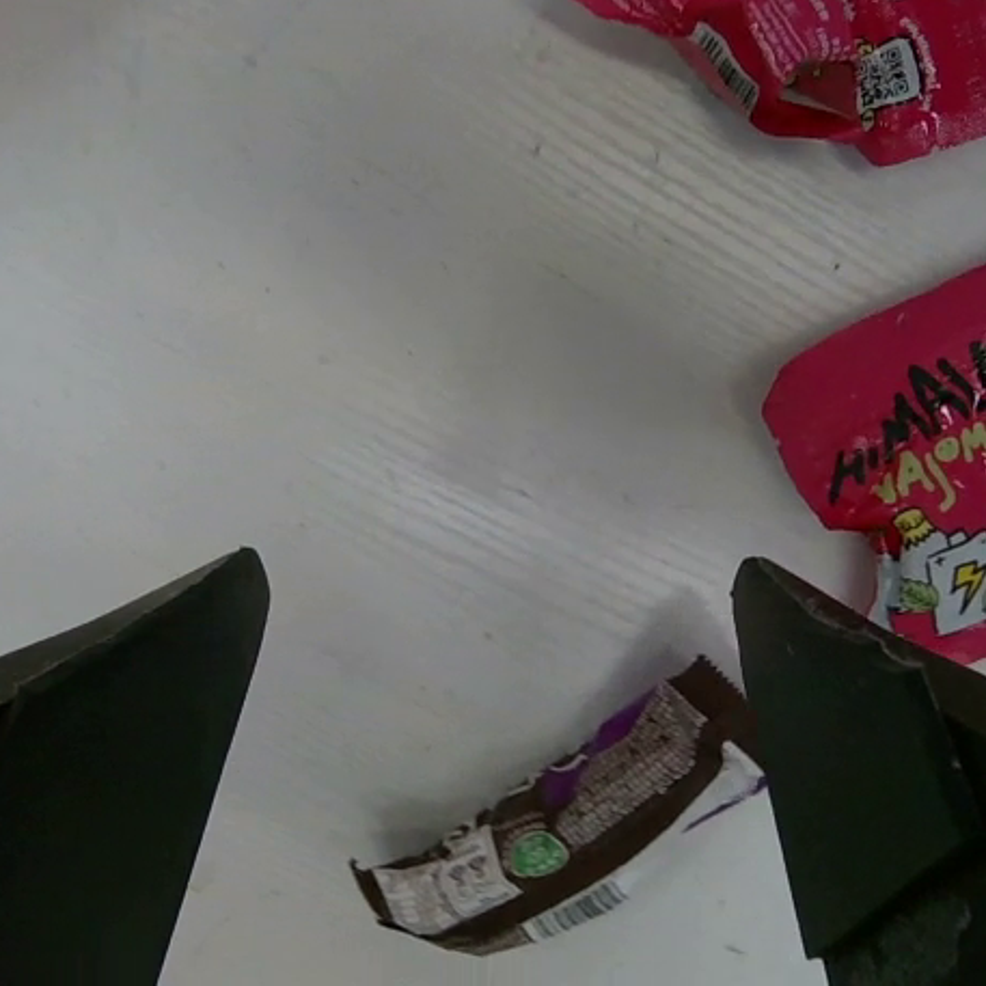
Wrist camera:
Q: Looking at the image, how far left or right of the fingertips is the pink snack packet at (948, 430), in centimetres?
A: Right by 11.2cm.
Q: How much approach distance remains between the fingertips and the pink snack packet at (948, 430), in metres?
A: 0.065m.
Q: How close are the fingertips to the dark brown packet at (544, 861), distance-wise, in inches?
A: 4.7in.
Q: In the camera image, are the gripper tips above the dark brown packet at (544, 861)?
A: Yes.
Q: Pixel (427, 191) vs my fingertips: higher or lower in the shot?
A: Higher.
